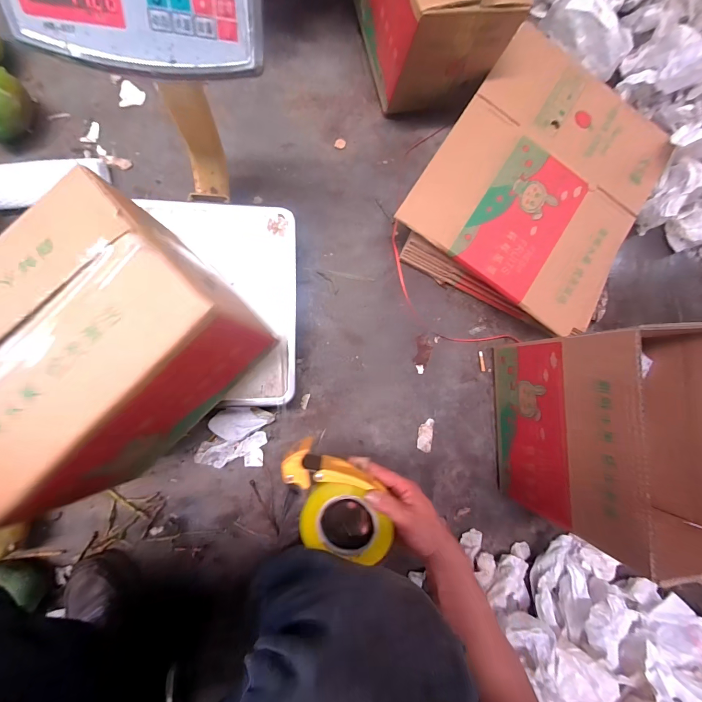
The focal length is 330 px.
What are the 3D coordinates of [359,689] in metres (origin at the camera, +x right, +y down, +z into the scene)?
(0.005, 0.185, 0.183)

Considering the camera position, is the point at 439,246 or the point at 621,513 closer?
the point at 621,513

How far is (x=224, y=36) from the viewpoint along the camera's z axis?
0.344 metres

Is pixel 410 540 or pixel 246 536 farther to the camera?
pixel 246 536

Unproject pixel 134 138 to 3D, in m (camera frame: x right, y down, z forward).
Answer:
(-0.423, -0.414, 0.652)

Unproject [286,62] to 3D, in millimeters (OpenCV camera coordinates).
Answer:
(-137, -606, 702)

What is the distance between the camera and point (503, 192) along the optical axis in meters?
0.649

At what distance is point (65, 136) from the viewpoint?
632 millimetres

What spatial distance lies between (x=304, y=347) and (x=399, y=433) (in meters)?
0.259

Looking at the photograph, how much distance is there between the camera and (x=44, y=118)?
62.9 cm

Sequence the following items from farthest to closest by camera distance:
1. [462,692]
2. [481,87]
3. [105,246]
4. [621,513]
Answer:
[481,87] → [621,513] → [105,246] → [462,692]

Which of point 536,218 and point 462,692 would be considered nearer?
point 462,692

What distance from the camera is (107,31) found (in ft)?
1.102

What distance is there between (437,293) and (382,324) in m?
0.142

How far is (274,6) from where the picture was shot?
71.3 cm

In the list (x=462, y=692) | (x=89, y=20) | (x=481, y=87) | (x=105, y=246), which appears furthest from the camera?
(x=481, y=87)

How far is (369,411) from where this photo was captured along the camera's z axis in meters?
0.672

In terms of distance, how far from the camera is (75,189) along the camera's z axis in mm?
311

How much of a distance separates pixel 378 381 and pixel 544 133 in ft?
1.951

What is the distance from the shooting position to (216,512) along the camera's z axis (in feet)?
2.036

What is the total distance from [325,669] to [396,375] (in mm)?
522

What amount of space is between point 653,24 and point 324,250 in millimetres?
924

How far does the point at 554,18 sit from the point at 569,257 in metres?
0.576
